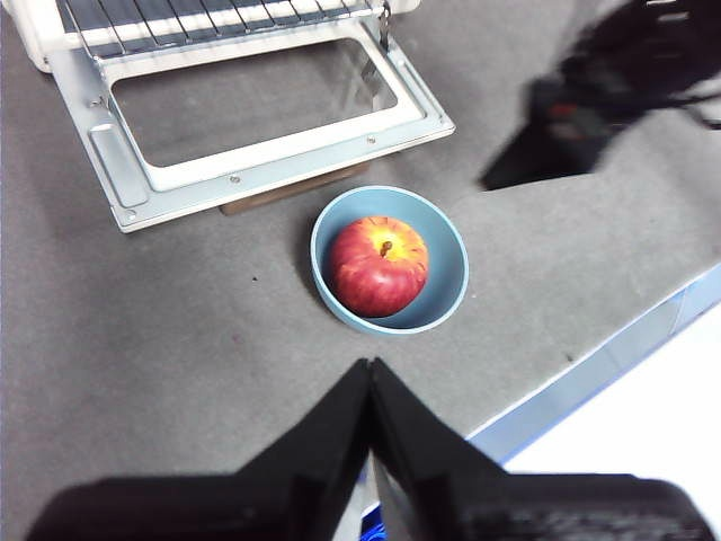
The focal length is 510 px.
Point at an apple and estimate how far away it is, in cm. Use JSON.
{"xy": [379, 254], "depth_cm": 35.7}
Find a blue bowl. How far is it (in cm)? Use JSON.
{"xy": [439, 299], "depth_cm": 38.1}
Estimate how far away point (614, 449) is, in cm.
41.9
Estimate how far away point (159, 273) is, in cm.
37.7
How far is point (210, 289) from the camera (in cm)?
38.2
